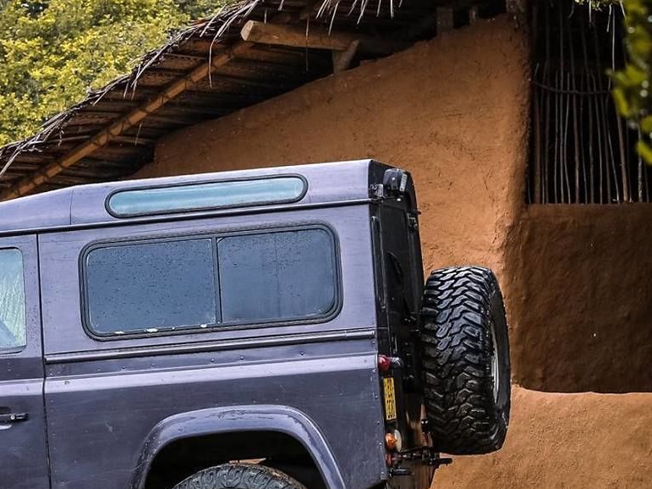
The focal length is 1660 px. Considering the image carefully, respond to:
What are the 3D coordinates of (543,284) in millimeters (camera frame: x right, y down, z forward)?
(1609, 299, 12491)

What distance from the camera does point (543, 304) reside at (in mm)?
12491

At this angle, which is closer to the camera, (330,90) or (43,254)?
(43,254)

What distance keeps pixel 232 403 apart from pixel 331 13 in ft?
17.2

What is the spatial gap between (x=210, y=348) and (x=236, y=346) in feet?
0.44

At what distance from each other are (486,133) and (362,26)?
4.73 ft

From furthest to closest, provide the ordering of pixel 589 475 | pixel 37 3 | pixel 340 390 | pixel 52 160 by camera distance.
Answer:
pixel 37 3 → pixel 52 160 → pixel 589 475 → pixel 340 390

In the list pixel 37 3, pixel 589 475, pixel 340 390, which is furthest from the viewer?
pixel 37 3

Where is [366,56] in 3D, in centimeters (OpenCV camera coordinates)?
(32, -152, 1348)

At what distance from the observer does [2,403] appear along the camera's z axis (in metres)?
8.24

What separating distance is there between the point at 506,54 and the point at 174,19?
862 inches

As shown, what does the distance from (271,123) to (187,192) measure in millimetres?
5564

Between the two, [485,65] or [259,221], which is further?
[485,65]

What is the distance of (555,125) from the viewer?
1289 cm

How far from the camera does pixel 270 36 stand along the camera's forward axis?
41.3 ft

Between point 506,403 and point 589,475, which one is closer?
point 506,403

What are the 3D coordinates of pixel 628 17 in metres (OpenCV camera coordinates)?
(0.69, -0.52, 3.86)

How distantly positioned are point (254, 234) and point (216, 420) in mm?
937

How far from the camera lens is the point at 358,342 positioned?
26.3 feet

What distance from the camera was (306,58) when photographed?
13.5 metres

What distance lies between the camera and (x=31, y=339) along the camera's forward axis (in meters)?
8.31

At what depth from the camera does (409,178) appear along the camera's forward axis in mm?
8968

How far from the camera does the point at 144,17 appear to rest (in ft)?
111
